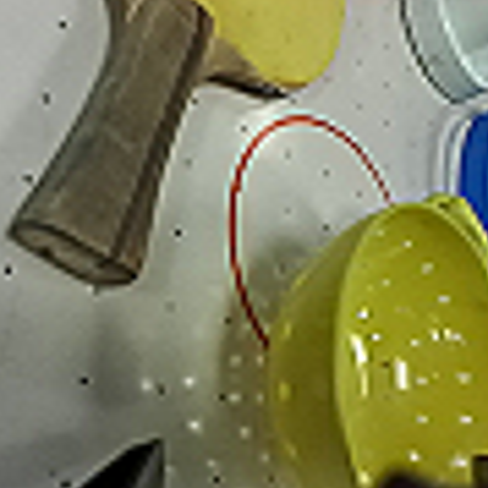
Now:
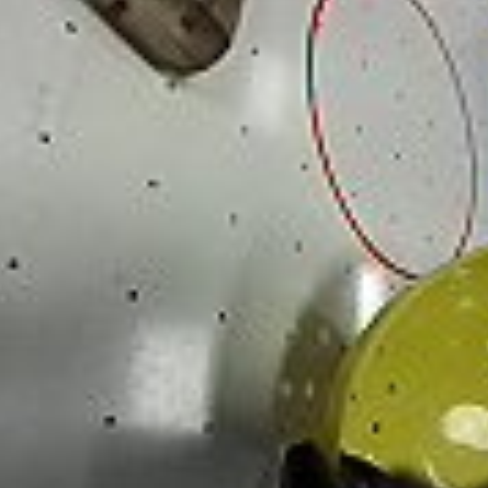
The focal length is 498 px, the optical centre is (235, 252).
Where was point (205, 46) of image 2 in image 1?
[117, 275]
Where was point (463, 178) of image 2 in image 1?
hidden
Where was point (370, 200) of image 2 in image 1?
hidden
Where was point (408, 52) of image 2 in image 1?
[332, 182]
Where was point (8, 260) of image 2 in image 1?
out of view
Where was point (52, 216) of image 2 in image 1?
out of view
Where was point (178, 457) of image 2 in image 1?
out of view
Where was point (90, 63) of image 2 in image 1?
[25, 294]
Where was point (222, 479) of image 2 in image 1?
out of view
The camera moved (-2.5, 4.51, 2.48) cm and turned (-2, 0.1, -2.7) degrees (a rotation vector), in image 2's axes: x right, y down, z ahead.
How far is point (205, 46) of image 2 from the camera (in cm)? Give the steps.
Same point in image 1: (117, 275)
Lens distortion: small
Without the rotation = (117, 275) rotated by (2, -0.1, 2.7) degrees = (116, 252)
Shift in y = 252 - 46 = 206 px
Pixels from centre = 252 - 252 = 0 px
Depth = (focal length * move down - pixels from centre * move ahead) / shift = (498 * 4.51 - 0 * 2.48) / 206 = (2245.98 - 0) / 206 = 2245.98 / 206 = 10.9 cm
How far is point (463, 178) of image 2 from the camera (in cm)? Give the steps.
Same point in image 1: hidden, so can't triangulate
Estimated depth ≈ 23.0 cm
